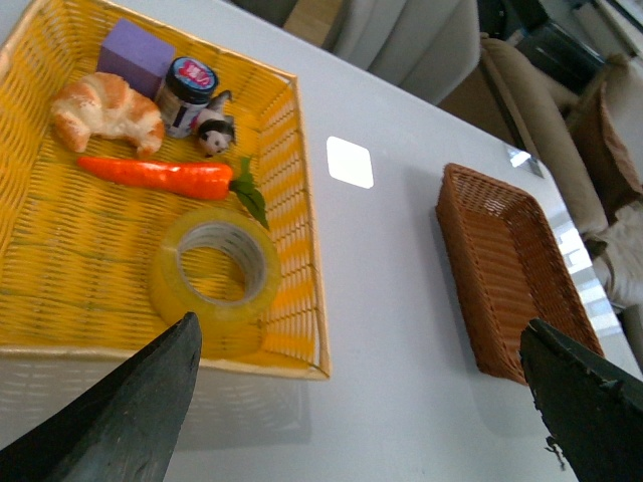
For this image, determine the depth of point (278, 87). Give it in cm. Digits only.
51.5
For this image, determine the depth of point (189, 387). Give it in cm. Digits only.
9.3
For this image, determine the depth of point (368, 307). Give it in cm. Digits only.
48.9
For this image, determine the depth of point (144, 85). Give it in cm. Digits only.
40.1
For this image, determine the depth of point (276, 447). Give it in cm. Digits only.
35.1
